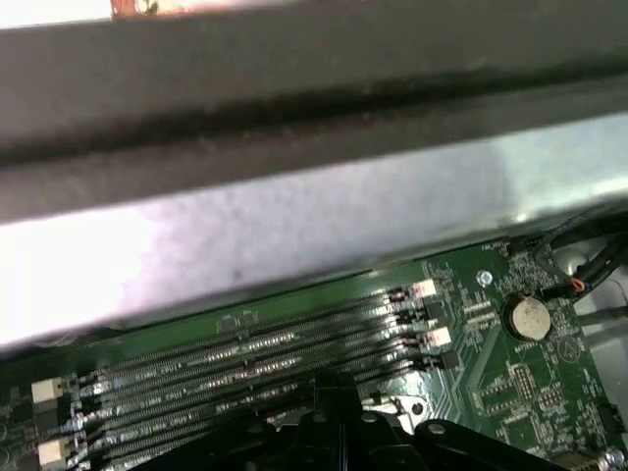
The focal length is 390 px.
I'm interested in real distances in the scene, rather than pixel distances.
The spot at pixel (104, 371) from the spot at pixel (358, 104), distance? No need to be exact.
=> Just about 16 centimeters.
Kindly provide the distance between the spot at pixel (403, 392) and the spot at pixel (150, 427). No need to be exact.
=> Roughly 11 centimeters in a straight line.
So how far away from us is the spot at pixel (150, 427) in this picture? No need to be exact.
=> About 15 centimeters.
